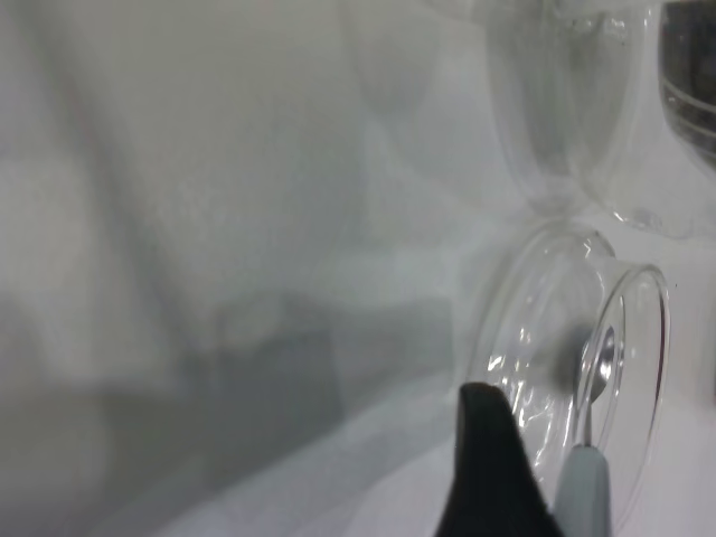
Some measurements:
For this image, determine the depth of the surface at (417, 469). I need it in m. 0.149 m
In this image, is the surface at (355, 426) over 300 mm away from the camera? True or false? false
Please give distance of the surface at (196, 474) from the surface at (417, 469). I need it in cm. 6.2 cm
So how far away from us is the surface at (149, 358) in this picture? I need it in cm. 9.0 cm
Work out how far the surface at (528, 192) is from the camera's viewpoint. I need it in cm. 17.3 cm
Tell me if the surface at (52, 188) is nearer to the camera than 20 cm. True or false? true
